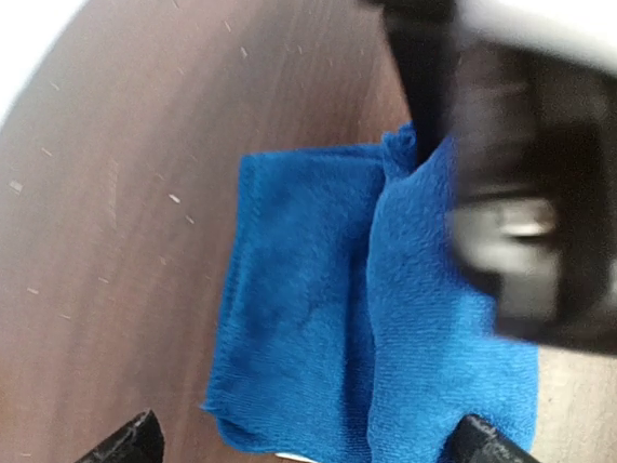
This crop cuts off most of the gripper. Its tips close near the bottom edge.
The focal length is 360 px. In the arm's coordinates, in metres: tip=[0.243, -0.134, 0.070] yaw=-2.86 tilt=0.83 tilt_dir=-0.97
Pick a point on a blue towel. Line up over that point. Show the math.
Blue towel: at (357, 352)
Spot straight below the gripper: (345, 423)
Offset right in the image ≈ 0.005 m
Offset up in the image ≈ 0.029 m
Image right, in the arm's axes = (cos(yaw), sin(yaw)) = (cos(-2.86), sin(-2.86)) = (-0.961, -0.278)
Image up, in the arm's axes = (-sin(yaw), cos(yaw)) = (0.278, -0.961)
Move = offset right × image right + offset up × image up = 0.005 × (-0.961, -0.278) + 0.029 × (0.278, -0.961) = (0.003, -0.029) m
Goal = tip + move = (0.243, -0.134) + (0.003, -0.029) = (0.246, -0.163) m
Distance to move = √(0.003² + (-0.029)²) = 0.029 m
Already lined up (within 0.02 m)? 0.029 ≥ 0.02, so no
